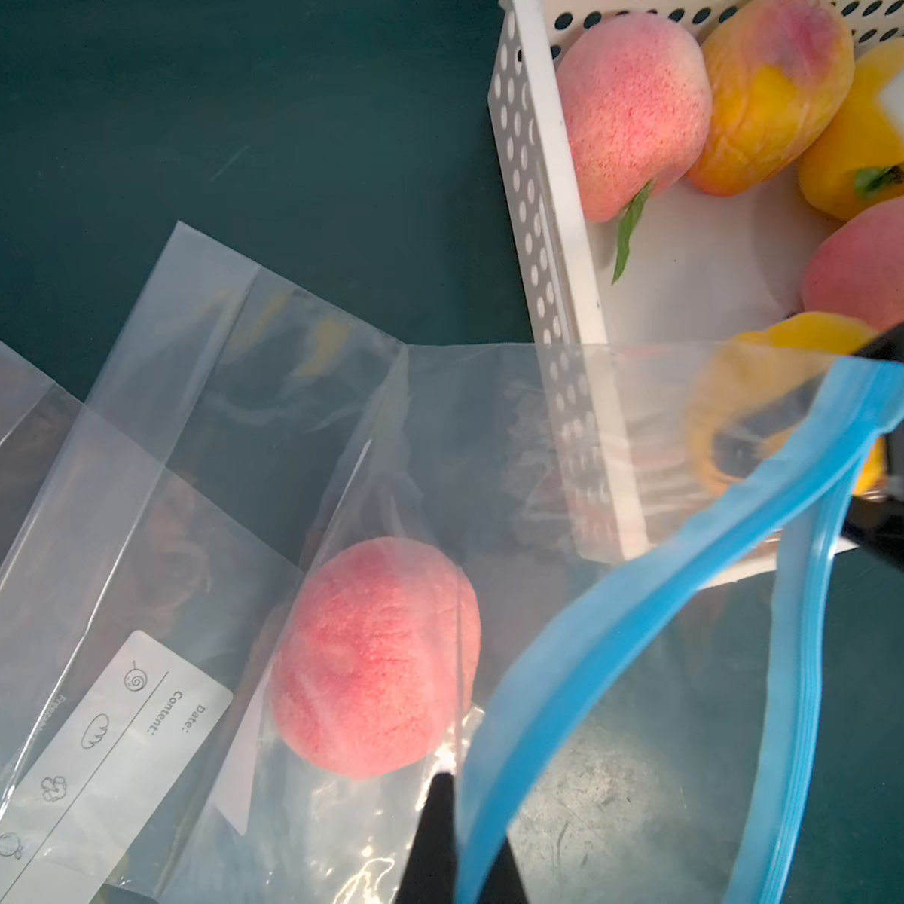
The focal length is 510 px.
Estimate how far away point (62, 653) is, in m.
0.219
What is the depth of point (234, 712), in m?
0.229
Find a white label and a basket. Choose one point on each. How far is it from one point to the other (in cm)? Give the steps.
White label: pixel (88, 795), depth ≈ 21.8 cm
Basket: pixel (721, 252), depth ≈ 27.9 cm
Offset across the image ≈ 39.1 cm
Depth offset = 27.9 - 21.8 = 6.1 cm
Distance = √(offset across the image² + depth offset²) = √(39.1² + 6.1²) = 39.6 cm
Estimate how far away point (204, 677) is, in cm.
22.8
